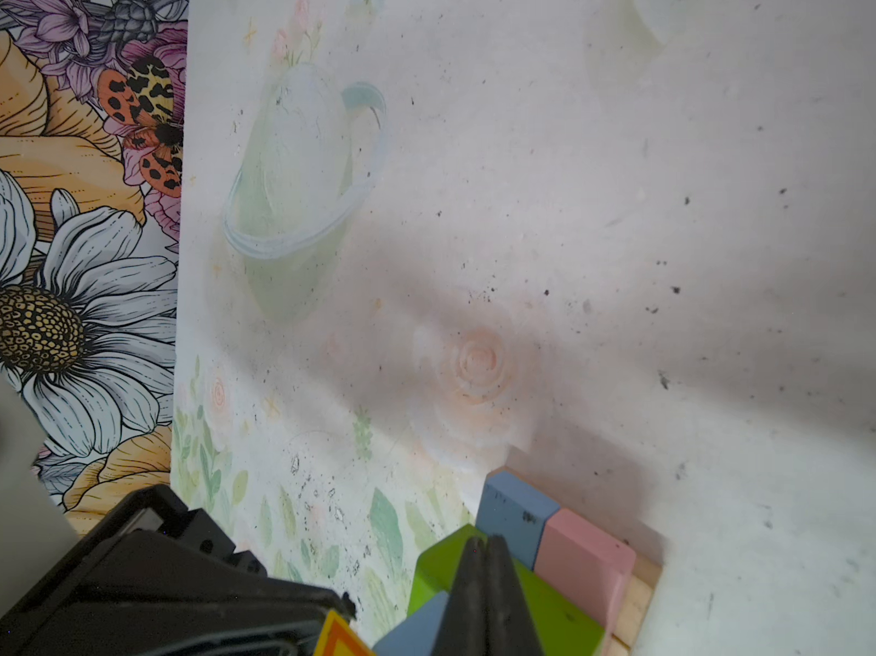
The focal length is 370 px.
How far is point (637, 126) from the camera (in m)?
0.138
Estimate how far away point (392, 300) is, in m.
0.228
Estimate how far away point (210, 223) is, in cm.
42.3
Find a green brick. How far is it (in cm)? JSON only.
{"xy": [569, 634], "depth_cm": 11.6}
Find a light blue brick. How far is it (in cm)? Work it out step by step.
Location: (514, 513)
Edge pixels: (482, 496), (541, 535)
Size in pixels = √((541 - 482)² + (535 - 496)²) = 71 px
True size ≈ 2.7 cm
Depth = focal length · true size / size in pixels = 370 · 2.7 / 71 = 14.1 cm
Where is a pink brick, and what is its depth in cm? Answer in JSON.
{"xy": [584, 563], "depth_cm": 12.4}
